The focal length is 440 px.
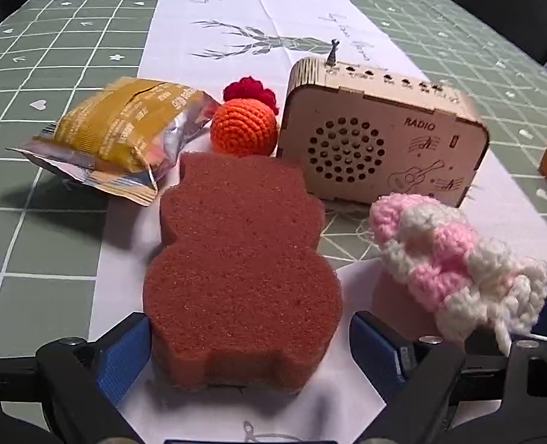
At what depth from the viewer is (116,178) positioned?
0.674 ft

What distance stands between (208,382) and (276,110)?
17.0cm

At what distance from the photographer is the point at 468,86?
1.484 feet

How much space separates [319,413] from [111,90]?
202mm

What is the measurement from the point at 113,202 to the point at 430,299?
0.169 metres

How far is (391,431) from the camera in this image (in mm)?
65

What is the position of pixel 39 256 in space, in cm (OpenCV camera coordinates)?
(-11.5, 1.7, 19.7)

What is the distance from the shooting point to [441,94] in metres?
0.231

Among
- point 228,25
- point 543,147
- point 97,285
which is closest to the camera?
point 97,285

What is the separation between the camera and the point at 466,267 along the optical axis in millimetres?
153

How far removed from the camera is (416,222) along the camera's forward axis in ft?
0.544

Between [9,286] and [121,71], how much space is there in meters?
0.234

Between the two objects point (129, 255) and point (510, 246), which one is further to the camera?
point (510, 246)

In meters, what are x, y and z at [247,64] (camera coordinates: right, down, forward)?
(-0.023, -0.146, 0.393)

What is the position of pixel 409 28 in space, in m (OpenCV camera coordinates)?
(0.199, -0.279, 0.580)

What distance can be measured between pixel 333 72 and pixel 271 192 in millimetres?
81

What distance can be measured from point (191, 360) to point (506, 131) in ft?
1.236

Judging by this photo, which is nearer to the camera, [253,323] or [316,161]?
[253,323]

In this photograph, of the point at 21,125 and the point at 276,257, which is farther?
the point at 21,125

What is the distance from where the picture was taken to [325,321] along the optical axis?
0.489 feet

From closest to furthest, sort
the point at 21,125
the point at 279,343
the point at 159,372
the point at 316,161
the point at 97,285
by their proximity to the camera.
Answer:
1. the point at 279,343
2. the point at 159,372
3. the point at 97,285
4. the point at 316,161
5. the point at 21,125

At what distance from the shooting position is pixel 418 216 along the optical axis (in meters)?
0.166

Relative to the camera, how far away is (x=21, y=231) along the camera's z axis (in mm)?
206
